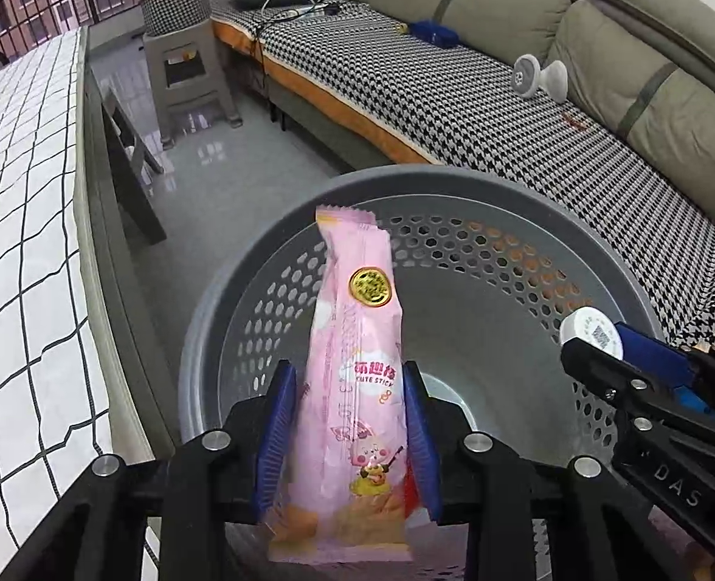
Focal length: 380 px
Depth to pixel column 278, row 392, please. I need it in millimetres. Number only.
100

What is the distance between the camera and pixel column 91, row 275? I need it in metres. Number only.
0.151

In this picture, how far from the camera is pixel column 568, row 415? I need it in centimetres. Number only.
23.4

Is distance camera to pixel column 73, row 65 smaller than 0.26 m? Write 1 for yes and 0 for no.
0

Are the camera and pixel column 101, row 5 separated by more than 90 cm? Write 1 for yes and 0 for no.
1

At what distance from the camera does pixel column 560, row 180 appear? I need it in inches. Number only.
24.6

